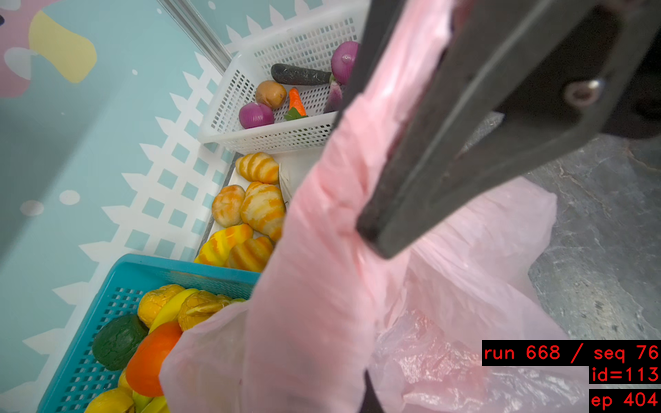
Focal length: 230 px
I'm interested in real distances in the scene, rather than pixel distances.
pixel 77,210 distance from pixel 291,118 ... 358 millimetres
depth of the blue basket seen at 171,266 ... 329 millimetres
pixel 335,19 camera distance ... 453 millimetres
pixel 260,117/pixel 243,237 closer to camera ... pixel 243,237
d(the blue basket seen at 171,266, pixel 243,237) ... 108 millimetres
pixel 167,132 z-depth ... 469 millimetres
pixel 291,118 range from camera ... 427 millimetres
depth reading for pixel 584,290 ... 234 millimetres
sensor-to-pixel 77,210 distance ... 352 millimetres
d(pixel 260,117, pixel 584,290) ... 550 millimetres
